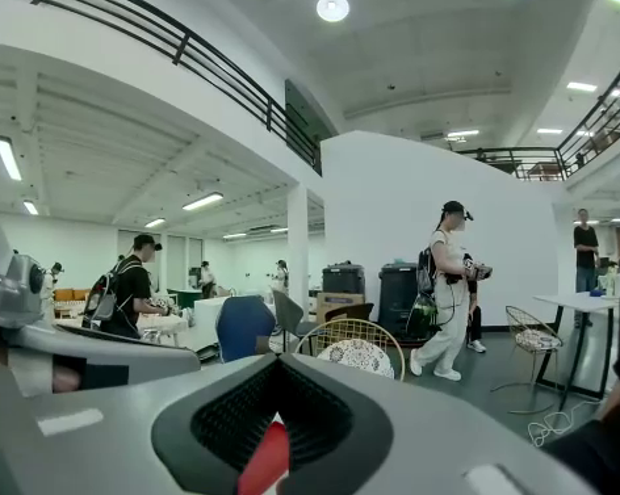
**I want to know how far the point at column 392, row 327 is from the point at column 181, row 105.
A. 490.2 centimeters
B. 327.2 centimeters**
B

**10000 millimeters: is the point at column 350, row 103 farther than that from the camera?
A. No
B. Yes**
A

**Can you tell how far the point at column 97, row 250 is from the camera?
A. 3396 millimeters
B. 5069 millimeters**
A

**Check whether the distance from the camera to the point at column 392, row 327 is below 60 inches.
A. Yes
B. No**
B

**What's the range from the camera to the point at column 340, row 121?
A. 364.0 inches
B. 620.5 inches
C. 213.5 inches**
C

